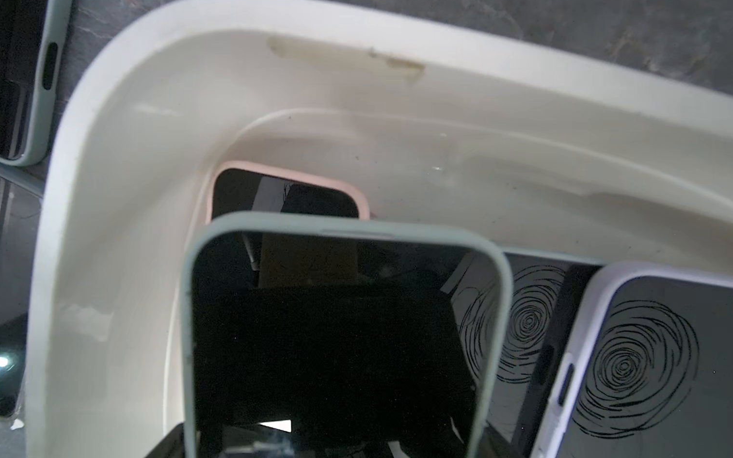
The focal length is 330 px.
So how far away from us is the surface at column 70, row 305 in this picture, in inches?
4.1 in
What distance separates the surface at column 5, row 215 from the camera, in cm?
16.0 cm
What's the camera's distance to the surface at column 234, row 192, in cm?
13.8 cm
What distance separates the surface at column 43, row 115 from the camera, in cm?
15.3 cm
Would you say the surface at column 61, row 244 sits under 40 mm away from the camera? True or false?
false
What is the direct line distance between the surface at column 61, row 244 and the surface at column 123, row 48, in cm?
6.1 cm
